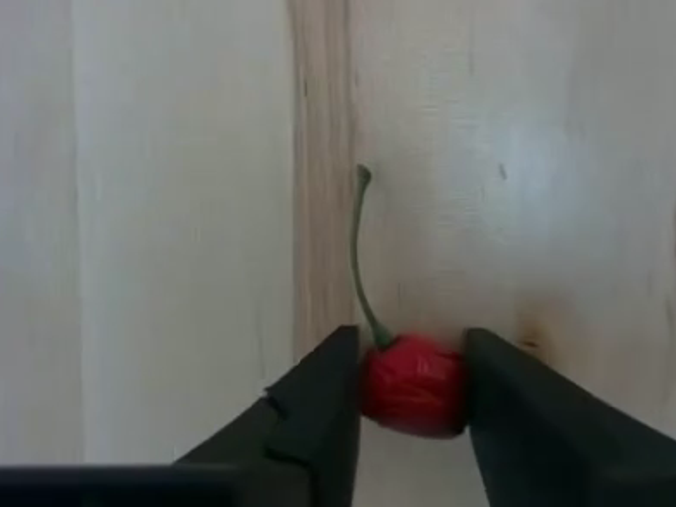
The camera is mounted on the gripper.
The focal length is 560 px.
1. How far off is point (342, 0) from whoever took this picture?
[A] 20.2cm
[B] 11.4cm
[B]
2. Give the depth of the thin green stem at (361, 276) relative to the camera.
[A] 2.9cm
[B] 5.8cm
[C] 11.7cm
[C]
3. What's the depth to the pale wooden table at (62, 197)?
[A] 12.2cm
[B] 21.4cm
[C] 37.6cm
[A]
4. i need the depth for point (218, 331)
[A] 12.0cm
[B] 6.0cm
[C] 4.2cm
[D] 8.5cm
[A]
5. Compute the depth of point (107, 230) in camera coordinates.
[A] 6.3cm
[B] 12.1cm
[B]
